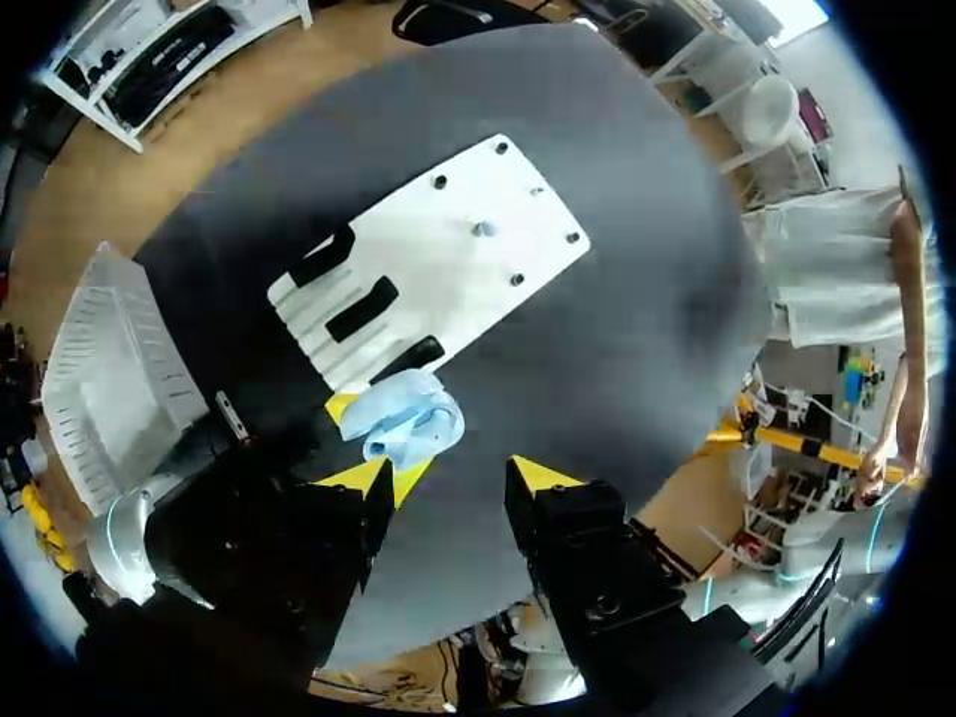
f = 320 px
Prompt: If a lid made to fit the case at (x=405, y=420) were put over the white board at (x=435, y=269), would it be too small?
Response: yes

Prompt: If a short strip of tape had to go all the way around its width, which is it more likely to reach around, the case at (x=405, y=420) or the white board at (x=435, y=269)?
Response: the case

